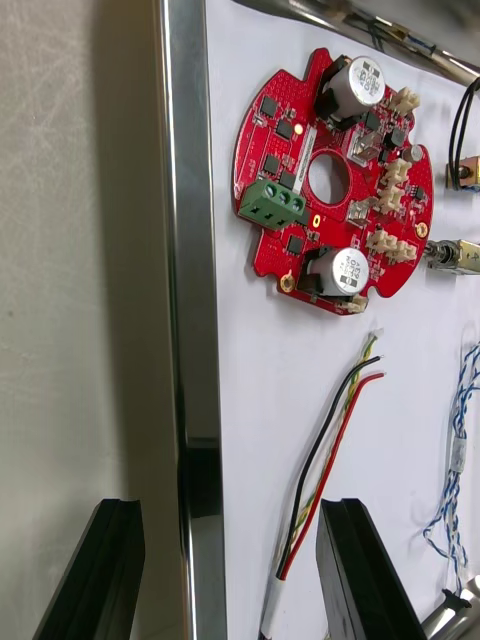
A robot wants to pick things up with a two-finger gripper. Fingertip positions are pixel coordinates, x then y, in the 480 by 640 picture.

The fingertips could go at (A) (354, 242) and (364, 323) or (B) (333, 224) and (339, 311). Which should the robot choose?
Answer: B

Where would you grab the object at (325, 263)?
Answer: [[325, 323], [330, 218]]

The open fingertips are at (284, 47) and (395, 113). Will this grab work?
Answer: Yes

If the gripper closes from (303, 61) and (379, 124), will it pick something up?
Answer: Yes

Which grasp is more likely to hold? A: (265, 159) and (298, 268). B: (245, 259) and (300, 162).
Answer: B

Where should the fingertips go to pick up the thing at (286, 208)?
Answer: [[251, 250], [285, 161]]

